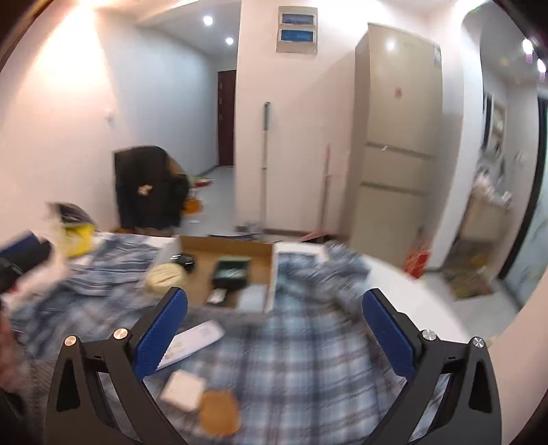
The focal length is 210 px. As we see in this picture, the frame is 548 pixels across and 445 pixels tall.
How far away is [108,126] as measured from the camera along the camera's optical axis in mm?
1359

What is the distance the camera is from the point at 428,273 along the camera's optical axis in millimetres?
1475

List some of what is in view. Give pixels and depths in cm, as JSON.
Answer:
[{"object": "remote", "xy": [192, 344], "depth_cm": 26.0}]

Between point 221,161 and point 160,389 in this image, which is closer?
point 160,389

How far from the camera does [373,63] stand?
2.647 feet

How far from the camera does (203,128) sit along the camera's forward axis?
3.422m

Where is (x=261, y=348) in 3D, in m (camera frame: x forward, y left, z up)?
(0.281, 0.018, -0.181)

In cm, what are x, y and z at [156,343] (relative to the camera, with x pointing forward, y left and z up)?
(6.7, 4.8, -4.7)

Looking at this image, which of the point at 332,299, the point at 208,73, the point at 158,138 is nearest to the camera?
the point at 332,299

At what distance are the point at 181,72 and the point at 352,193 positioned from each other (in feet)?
9.759

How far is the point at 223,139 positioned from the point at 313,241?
3381 mm

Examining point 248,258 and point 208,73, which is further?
point 208,73

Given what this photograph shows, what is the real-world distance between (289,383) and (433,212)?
67.59 inches

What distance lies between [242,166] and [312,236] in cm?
81.5

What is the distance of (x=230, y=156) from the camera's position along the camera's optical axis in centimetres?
421.9

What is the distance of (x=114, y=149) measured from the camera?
5.035ft

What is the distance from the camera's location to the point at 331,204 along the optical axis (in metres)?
1.725

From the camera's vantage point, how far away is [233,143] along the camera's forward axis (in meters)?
4.083
